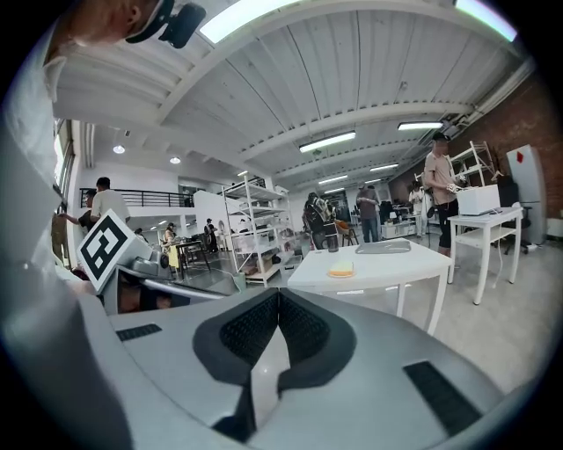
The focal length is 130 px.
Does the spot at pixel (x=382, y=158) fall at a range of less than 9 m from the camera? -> yes
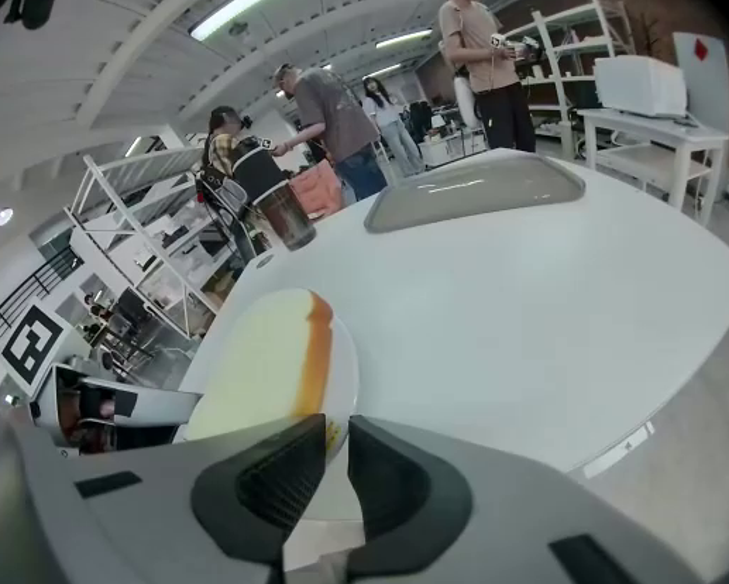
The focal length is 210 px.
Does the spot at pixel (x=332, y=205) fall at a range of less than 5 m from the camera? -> yes
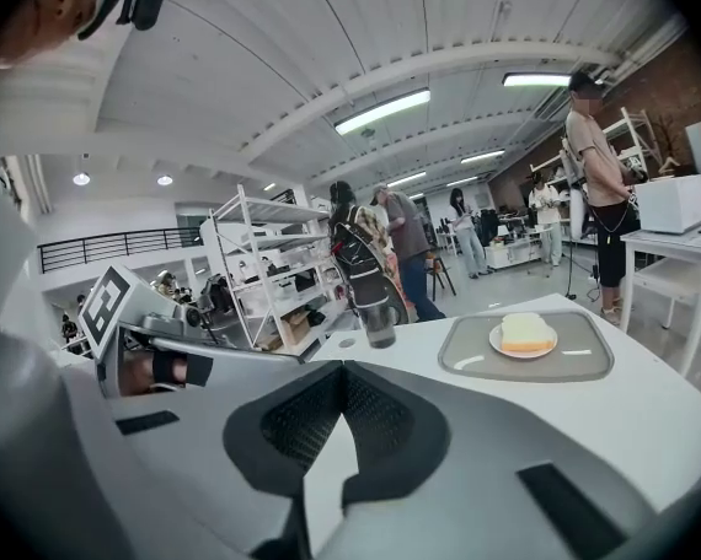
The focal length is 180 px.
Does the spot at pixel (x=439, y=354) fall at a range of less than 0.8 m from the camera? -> yes
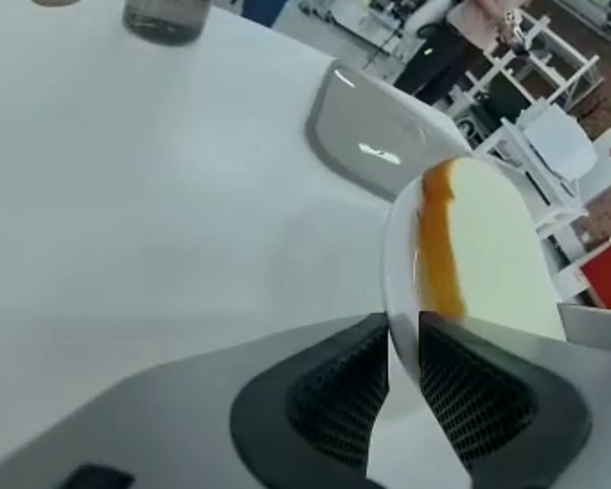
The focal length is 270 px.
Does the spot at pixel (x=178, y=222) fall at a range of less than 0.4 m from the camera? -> yes
